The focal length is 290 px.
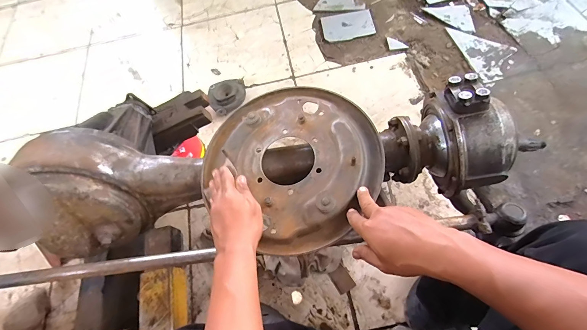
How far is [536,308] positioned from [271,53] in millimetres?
1000

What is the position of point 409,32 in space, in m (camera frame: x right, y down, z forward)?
(0.414, -0.474, 1.025)

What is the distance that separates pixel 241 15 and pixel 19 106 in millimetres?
873

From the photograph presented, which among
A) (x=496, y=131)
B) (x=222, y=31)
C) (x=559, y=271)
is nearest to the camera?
(x=559, y=271)

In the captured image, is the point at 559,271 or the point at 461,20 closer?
the point at 559,271

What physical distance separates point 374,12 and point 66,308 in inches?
53.00

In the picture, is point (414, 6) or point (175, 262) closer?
point (175, 262)

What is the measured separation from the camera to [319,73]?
99.3 cm

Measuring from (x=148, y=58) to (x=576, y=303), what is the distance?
1.265 meters

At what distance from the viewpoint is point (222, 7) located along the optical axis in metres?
1.152

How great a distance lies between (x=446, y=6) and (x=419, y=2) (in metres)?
0.099

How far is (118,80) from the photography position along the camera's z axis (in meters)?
1.052

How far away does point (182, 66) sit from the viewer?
1.061 meters

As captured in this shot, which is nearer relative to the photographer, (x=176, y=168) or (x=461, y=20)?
(x=176, y=168)

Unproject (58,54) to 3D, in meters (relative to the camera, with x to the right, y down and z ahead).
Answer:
(-0.908, -0.426, 1.109)

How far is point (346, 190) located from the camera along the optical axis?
1.423 ft

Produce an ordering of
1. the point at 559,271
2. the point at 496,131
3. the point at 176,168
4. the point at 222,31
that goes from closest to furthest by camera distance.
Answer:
the point at 559,271 < the point at 496,131 < the point at 176,168 < the point at 222,31

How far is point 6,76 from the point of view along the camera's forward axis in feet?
3.569

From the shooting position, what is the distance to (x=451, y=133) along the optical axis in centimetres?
45.0

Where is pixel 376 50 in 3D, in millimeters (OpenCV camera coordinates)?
(293, -404, 1013)

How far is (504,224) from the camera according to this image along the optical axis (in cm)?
41.6

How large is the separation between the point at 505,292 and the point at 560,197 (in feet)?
2.074

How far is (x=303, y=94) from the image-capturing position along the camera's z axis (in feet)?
1.776
